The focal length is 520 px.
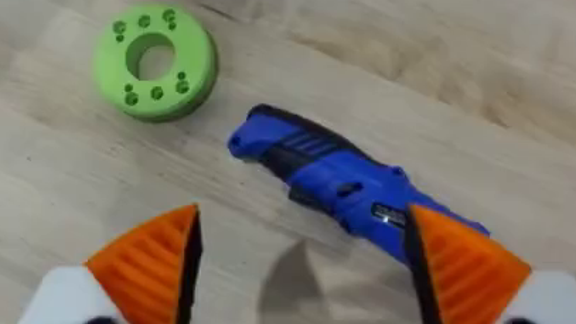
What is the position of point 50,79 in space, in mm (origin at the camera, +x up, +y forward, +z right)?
(64, 414, -186)

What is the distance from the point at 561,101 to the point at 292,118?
19.4cm

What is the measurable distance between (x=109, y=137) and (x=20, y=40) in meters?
0.114

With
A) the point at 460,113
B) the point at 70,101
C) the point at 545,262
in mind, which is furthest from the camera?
the point at 70,101

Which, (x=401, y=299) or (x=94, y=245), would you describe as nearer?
(x=401, y=299)

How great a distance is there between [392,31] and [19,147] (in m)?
0.299

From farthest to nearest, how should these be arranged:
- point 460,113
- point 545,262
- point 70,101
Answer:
point 70,101, point 460,113, point 545,262

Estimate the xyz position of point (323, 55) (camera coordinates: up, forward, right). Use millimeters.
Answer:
(80, 396, 27)

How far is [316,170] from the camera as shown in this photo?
34.1cm

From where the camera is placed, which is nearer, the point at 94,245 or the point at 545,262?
the point at 545,262

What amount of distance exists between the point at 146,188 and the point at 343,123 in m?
0.154

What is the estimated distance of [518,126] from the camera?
0.370 meters

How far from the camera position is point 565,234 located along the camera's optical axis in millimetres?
350

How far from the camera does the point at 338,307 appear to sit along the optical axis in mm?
355

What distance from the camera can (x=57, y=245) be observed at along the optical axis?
0.385 metres

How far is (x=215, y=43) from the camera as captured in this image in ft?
1.336

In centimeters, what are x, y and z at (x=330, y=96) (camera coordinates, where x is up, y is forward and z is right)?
(4.8, 38.8, 3.2)

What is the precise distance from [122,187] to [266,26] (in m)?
0.165

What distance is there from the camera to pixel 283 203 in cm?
37.5

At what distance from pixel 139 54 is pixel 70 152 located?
0.092 metres

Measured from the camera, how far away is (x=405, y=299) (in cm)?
35.1

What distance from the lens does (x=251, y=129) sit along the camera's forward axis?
1.158 feet

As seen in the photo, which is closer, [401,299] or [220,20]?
[401,299]
